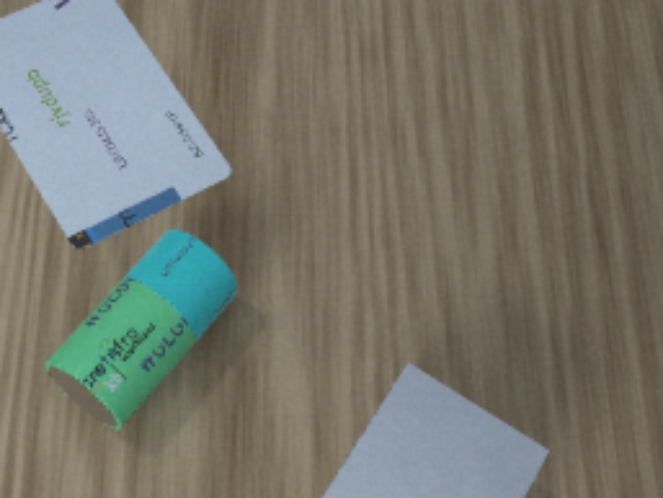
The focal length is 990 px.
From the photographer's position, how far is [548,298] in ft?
0.983

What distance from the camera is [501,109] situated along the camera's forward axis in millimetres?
328

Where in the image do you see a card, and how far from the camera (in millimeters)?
(89,112), 302 millimeters

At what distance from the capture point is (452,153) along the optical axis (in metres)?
0.318

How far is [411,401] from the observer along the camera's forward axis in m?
0.244

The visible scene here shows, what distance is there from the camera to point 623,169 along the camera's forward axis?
1.066 ft

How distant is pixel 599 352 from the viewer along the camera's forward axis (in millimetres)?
294

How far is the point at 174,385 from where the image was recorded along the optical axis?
268mm

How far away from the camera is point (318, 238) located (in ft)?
0.972

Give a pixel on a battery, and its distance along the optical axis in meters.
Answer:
(143,328), 0.247 meters
